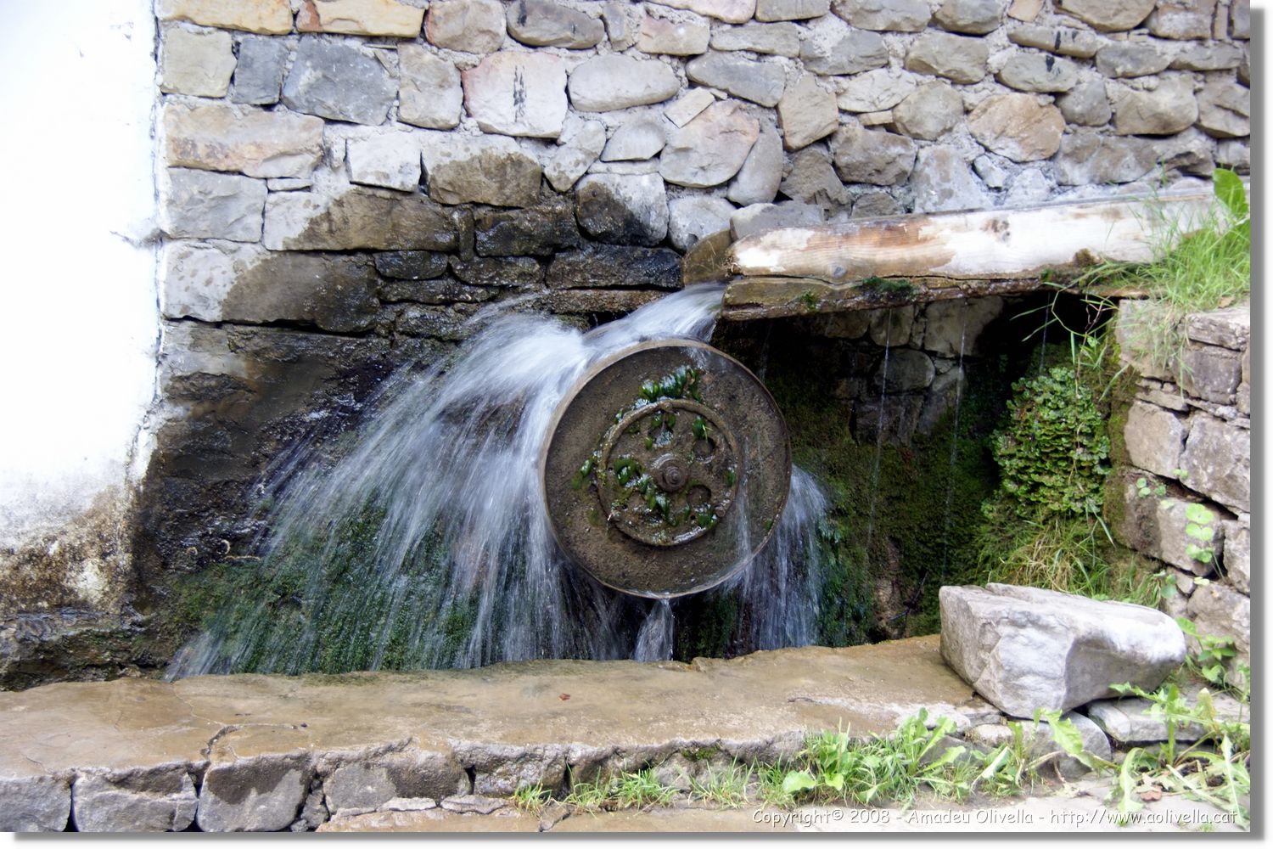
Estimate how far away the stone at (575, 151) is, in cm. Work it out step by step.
Endpoints: (602, 124), (550, 184)
Actual size: about 21.2 cm
Size in pixels = sqrt((602 - 550)^2 + (184 - 124)^2) = 79 px
Focal length: about 1830 px
Depth = focal length * actual size / size in pixels = 1830 * 21.2 / 79 = 491.1 cm
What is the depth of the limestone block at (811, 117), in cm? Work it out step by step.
Endpoints: (805, 74), (805, 147)
Actual size: about 17.3 cm
Size in pixels = 147 - 74 = 73 px
Depth = focal length * actual size / size in pixels = 1830 * 17.3 / 73 = 433.7 cm
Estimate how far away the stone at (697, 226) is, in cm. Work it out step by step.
Endpoints: (669, 210), (735, 210)
Actual size: about 15.6 cm
Size in pixels = 735 - 669 = 66 px
Depth = focal length * actual size / size in pixels = 1830 * 15.6 / 66 = 432.5 cm
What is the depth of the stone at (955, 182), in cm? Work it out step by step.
Endpoints: (913, 195), (987, 195)
Actual size: about 18.3 cm
Size in pixels = 987 - 913 = 74 px
Depth = focal length * actual size / size in pixels = 1830 * 18.3 / 74 = 452.6 cm
